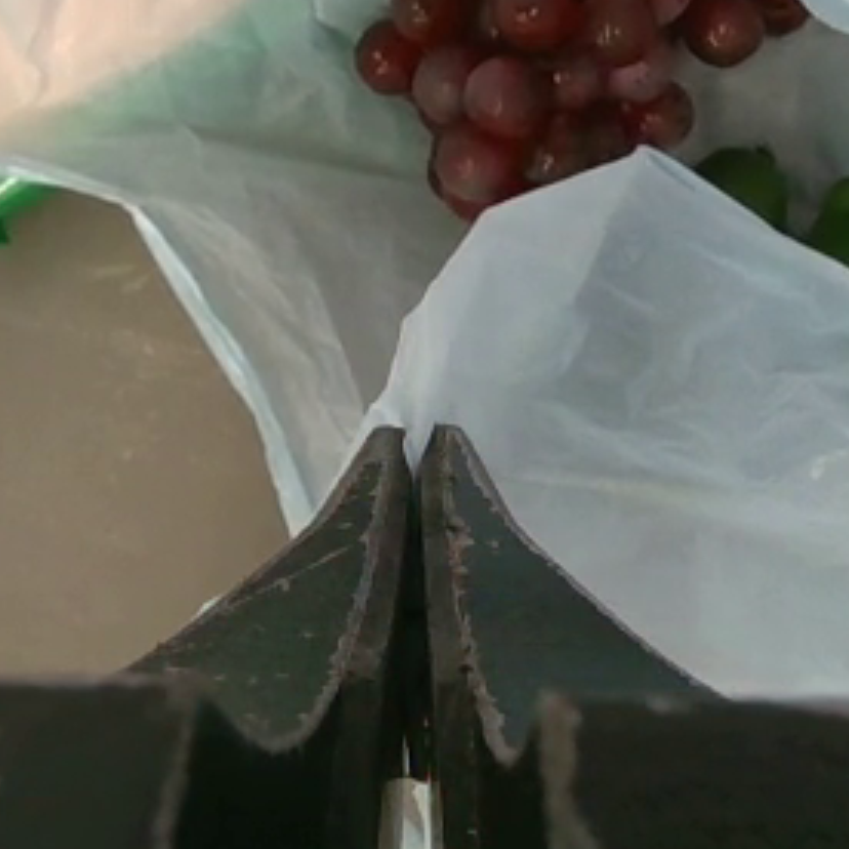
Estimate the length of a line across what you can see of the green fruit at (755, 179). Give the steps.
True span: about 2.3 cm
Edges: (717, 153), (786, 200)
Span in the image = sqrt((786 - 717)^2 + (200 - 153)^2) = 83 px
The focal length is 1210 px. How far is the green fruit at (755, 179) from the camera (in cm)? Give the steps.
Depth = focal length * true span / span in the image = 1210 * 2.3 / 83 = 33.5 cm
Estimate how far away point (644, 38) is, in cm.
29.1
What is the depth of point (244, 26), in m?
0.318
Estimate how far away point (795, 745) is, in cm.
3.3
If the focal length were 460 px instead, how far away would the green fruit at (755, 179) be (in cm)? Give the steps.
Depth = focal length * true span / span in the image = 460 * 2.3 / 83 = 12.7 cm
